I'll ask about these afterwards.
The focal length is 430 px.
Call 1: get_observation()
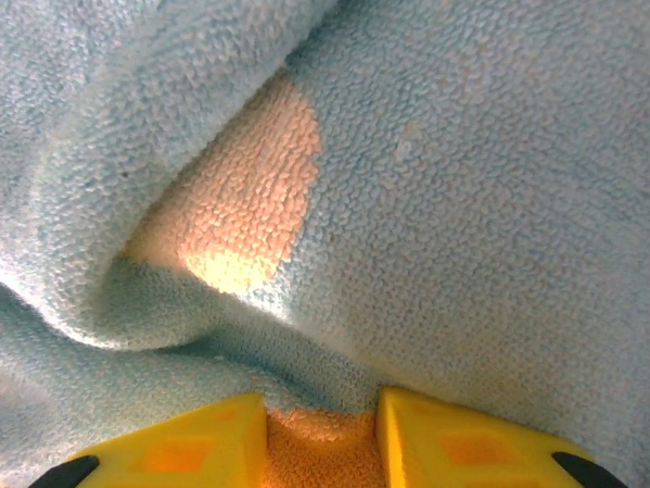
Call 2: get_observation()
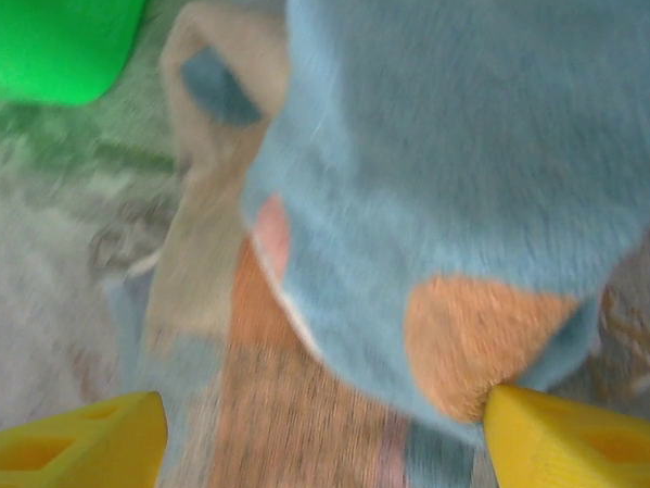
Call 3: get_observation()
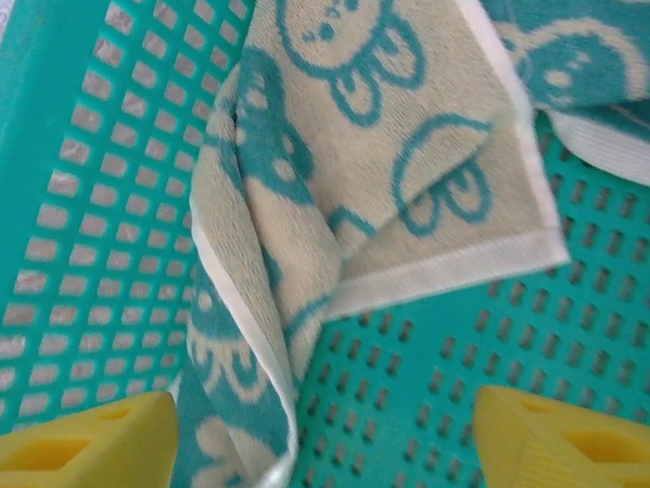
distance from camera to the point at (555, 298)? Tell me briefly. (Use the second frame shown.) Relative to the camera, the point at (555, 298) sits at a depth of 75 millimeters.
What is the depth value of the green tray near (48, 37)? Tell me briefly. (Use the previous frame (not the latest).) The green tray near (48, 37) is at a depth of 200 millimeters.
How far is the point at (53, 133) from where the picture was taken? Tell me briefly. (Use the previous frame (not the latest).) The camera is separated from the point at (53, 133) by 274 millimeters.
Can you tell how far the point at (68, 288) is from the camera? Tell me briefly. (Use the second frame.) The camera is separated from the point at (68, 288) by 232 millimeters.
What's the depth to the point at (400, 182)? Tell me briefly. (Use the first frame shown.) The depth of the point at (400, 182) is 76 millimeters.
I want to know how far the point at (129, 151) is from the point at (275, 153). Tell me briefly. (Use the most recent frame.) The real-world distance between the point at (129, 151) and the point at (275, 153) is approximately 49 millimeters.
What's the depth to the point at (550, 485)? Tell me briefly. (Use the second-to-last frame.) The point at (550, 485) lies at roughly 69 millimeters from the camera.
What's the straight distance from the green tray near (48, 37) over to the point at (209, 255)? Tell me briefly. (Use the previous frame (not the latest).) The green tray near (48, 37) and the point at (209, 255) sit about 140 millimeters from each other.
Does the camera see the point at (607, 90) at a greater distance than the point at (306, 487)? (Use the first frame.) No
